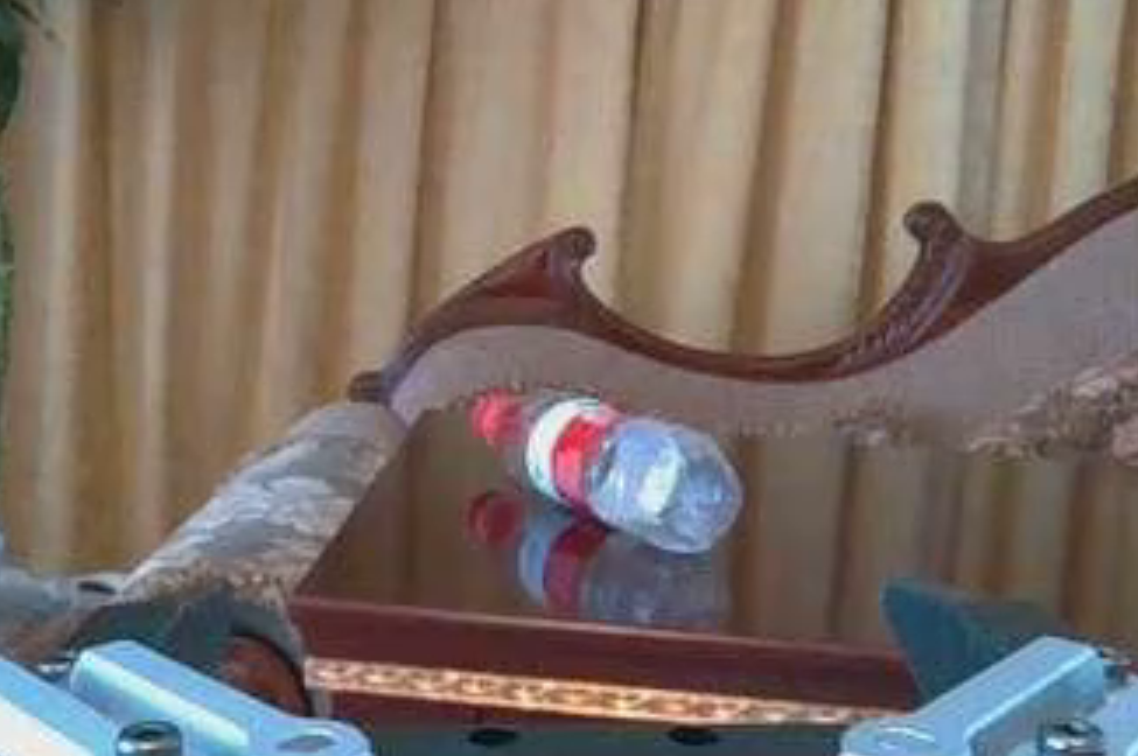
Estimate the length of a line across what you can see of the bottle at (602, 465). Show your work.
Physical size ≈ 5.7 cm
Edges: (583, 509), (626, 413)
Size in the image = √((626 − 583)² + (509 − 413)²) = 105 px
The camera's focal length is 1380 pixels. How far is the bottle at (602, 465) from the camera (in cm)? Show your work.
Distance = focal length × physical size / size in the image = 1380 × 5.7 / 105 = 74.9 cm
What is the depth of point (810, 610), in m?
0.644
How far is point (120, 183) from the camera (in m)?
2.765
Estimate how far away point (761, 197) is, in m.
2.715
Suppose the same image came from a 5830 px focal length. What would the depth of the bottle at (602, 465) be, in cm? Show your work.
Distance = focal length × physical size / size in the image = 5830 × 5.7 / 105 = 316.5 cm
